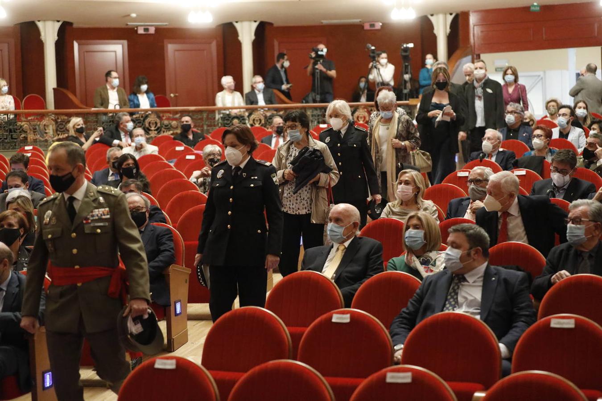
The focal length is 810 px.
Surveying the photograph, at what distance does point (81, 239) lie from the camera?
10.7 ft

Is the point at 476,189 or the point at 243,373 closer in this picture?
the point at 243,373

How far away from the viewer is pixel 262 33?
16.3 m

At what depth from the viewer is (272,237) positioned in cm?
420

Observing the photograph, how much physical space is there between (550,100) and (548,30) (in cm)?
529

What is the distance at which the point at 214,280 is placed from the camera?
14.1 ft

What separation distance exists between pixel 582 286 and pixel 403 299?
80cm

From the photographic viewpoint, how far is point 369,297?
12.5 feet

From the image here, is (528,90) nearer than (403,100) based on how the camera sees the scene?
No

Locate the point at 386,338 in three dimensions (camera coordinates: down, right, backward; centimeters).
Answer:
(55, 34, -320)

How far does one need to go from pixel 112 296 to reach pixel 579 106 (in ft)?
26.4

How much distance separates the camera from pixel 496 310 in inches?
139

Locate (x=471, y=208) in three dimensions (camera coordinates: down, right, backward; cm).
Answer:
(5, 107, -508)

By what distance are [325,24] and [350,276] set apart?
13.0 m

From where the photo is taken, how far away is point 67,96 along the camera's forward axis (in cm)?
1513

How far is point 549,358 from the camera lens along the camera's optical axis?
3.05 meters

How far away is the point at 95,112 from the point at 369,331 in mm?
10143

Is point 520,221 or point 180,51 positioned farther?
point 180,51

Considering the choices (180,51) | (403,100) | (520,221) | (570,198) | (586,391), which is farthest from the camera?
(180,51)

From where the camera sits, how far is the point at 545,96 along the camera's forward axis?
16594mm

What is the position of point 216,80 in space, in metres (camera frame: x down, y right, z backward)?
(-2.45, -1.71, -16.52)

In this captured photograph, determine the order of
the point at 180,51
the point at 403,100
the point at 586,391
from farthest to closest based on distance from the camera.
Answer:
the point at 180,51 > the point at 403,100 > the point at 586,391

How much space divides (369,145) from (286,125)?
1305mm
